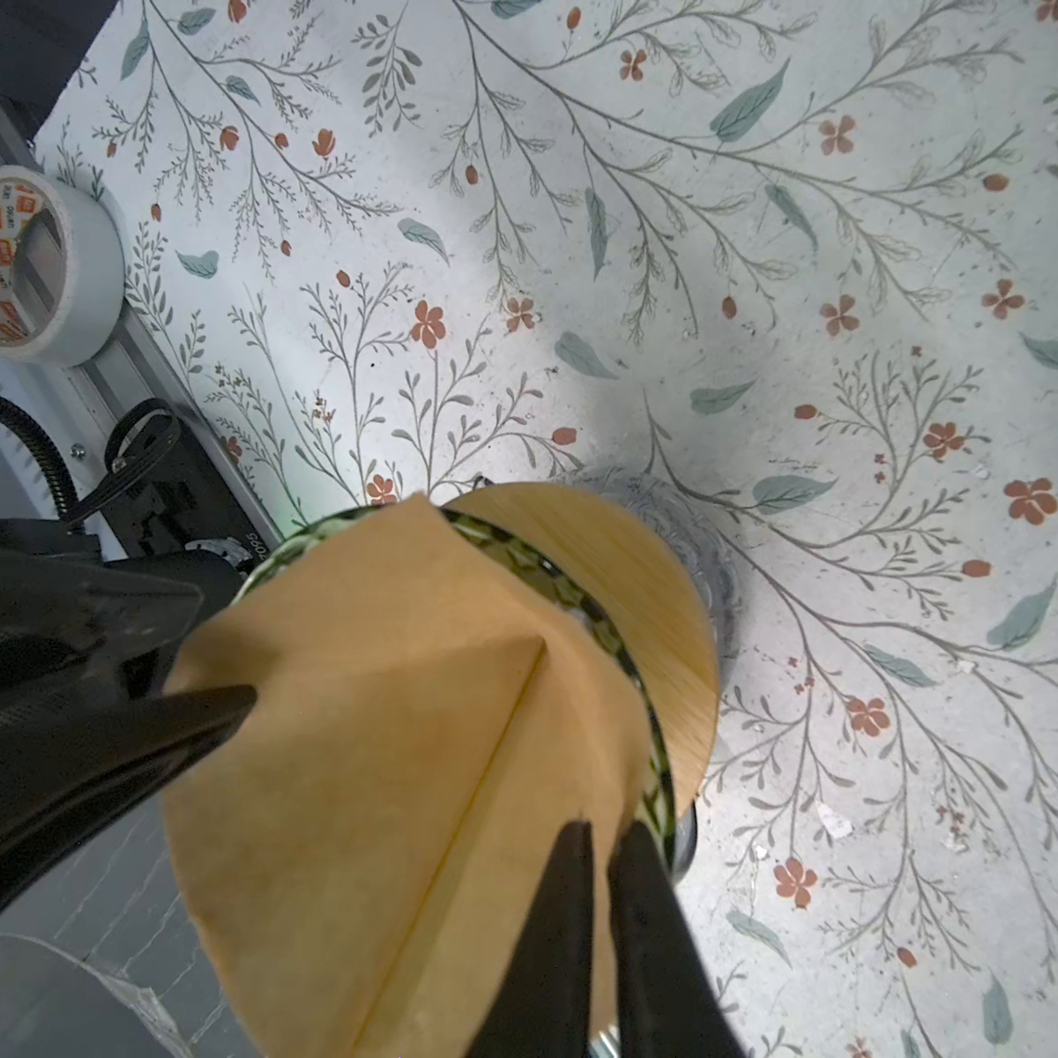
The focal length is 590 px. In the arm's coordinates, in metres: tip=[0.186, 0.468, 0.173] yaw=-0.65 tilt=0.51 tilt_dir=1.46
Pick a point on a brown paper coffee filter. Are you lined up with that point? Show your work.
Brown paper coffee filter: pixel (321, 799)
Spot straight below the gripper: (660, 727)
Error right in the image ~ -0.064 m
Error up in the image ~ -0.006 m
Image right, in the arm's axes = (cos(yaw), sin(yaw)) = (cos(-0.65), sin(-0.65)) = (0.796, -0.605)
Image up, in the arm's axes = (-sin(yaw), cos(yaw)) = (0.605, 0.796)
Move = error right * image right + error up * image up = -0.064 * (0.796, -0.605) + (-0.006) * (0.605, 0.796) = (-0.055, 0.034) m
New position = tip + move = (0.186, 0.468) + (-0.055, 0.034) = (0.131, 0.502) m
Length of the move = sqrt((-0.055)**2 + 0.034**2) = 0.065 m
Lined up (within 0.02 m)? 0.065 >= 0.02, so no
